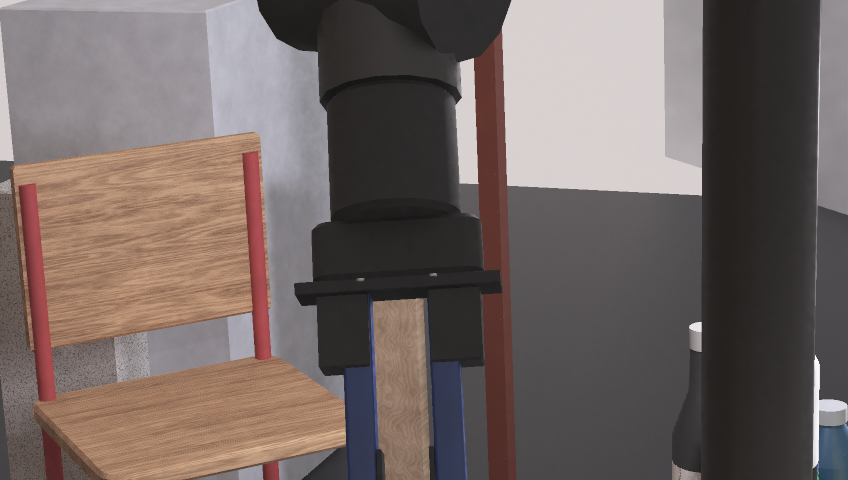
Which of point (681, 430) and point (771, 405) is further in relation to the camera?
point (681, 430)

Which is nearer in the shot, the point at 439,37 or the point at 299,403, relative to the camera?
the point at 439,37

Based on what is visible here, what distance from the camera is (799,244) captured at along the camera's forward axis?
1.17m

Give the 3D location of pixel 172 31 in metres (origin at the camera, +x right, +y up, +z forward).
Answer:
(-0.457, 0.379, 3.620)

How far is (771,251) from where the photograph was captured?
1.16 metres

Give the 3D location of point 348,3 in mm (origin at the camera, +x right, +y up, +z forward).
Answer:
(-36, 112, 943)

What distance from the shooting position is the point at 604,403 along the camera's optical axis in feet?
14.64

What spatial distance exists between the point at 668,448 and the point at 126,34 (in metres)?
1.44

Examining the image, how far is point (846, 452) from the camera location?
1667mm

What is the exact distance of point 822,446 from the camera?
1669mm

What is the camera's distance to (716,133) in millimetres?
1160

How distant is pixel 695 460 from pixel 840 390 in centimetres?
294.1

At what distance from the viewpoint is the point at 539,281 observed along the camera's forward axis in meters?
5.42

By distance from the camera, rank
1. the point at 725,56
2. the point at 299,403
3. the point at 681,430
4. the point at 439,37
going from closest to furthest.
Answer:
1. the point at 439,37
2. the point at 725,56
3. the point at 681,430
4. the point at 299,403

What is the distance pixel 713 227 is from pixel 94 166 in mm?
2146

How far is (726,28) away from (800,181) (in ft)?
0.33

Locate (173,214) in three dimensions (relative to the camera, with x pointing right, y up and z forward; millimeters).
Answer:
(-412, 42, 3280)

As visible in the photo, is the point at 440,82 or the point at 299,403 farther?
the point at 299,403

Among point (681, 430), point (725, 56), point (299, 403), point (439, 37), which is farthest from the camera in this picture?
point (299, 403)

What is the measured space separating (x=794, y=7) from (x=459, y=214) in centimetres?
30.2

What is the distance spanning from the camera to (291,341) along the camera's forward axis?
400.4cm

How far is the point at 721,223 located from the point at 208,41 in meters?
2.52

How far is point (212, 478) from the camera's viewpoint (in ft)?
12.60
